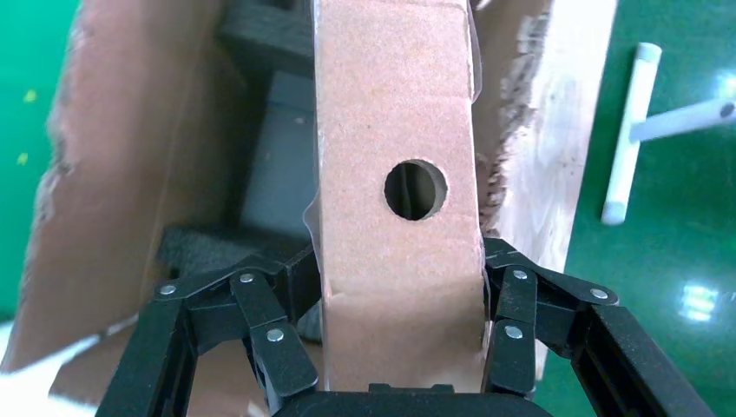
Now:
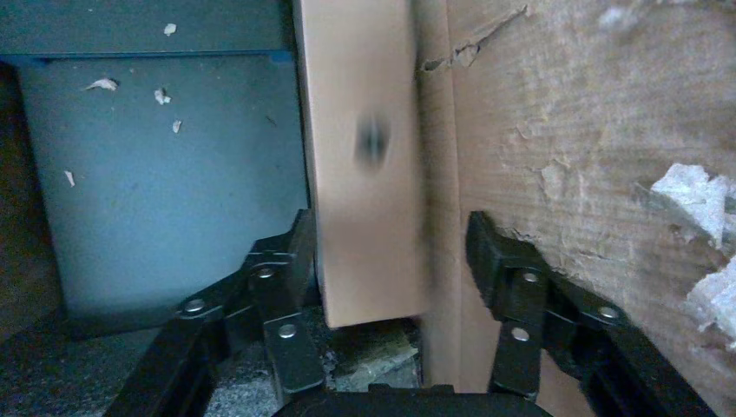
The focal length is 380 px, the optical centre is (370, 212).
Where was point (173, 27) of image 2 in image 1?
hidden
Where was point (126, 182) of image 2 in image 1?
[282, 163]
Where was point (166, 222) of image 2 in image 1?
[291, 188]
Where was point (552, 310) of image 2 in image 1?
on the gripper
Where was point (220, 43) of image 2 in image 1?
hidden
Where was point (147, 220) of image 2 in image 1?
[284, 184]
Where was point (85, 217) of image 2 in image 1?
[258, 172]
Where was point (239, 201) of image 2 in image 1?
hidden
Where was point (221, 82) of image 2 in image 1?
hidden
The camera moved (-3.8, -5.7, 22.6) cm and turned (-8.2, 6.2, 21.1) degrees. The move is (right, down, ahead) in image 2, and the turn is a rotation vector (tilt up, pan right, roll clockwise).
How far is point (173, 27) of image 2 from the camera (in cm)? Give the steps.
Match in image 1: hidden, so can't triangulate
Estimated depth ≈ 21.9 cm
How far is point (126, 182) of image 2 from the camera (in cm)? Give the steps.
Match in image 1: (282, 163)
Lens distortion: small
Corrected for the turn = (282, 163) rotated by (8.2, -6.2, -21.1) degrees = (213, 150)
Parallax in x = 213 - 126 = 87 px
Pixels from centre = 213 - 370 = -157 px
Depth = (focal length * move right - pixels from centre * move ahead) / parallax = (380 * (-3.8) - (-157) * 22.6) / 87 = (-1444 - (-3548.2)) / 87 = 2104.2 / 87 = 24.2 cm
